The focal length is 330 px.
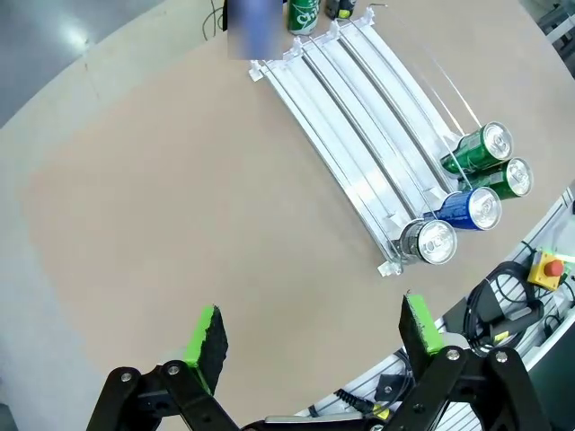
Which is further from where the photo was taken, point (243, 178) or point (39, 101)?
point (39, 101)

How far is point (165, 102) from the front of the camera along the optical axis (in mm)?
480

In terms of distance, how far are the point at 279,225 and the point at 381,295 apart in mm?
187

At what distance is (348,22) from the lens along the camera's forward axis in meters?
0.492

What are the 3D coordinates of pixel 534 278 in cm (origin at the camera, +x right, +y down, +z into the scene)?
(56.1, 13.4, 58.0)

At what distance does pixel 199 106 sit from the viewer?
0.481 metres

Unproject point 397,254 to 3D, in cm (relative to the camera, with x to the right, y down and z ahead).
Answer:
(16.1, 5.1, 45.5)

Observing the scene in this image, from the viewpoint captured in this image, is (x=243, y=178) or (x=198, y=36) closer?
(x=243, y=178)

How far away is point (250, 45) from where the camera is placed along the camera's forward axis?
44.5 cm

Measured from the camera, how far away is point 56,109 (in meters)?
1.383

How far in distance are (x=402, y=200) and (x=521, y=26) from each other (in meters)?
0.574

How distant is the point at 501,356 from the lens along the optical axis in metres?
0.088

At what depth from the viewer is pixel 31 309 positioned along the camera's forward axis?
81.4 centimetres

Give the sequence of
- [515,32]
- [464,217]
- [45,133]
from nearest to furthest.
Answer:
[464,217]
[515,32]
[45,133]

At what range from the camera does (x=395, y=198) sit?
0.474 meters

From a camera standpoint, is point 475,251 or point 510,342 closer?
point 475,251

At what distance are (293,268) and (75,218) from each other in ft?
1.210

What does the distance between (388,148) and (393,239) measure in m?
0.139

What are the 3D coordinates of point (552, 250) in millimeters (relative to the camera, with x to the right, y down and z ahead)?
(669, 76, 626)

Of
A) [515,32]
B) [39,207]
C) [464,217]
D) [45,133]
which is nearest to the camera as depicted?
[464,217]

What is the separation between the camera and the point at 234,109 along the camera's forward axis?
1.580 feet

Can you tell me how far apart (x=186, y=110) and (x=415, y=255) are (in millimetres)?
396

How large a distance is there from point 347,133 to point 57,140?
1597mm
